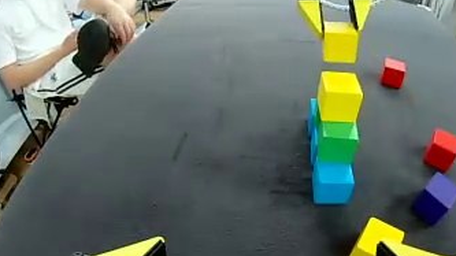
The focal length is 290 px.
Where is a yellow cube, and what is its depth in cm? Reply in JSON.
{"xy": [340, 96], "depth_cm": 21.9}
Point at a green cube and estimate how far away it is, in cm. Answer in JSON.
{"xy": [336, 137], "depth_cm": 22.3}
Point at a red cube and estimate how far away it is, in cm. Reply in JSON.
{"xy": [442, 151], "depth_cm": 26.4}
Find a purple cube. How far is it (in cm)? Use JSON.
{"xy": [437, 199], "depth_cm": 21.6}
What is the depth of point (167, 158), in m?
0.281
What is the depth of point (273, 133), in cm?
31.0
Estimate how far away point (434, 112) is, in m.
0.350
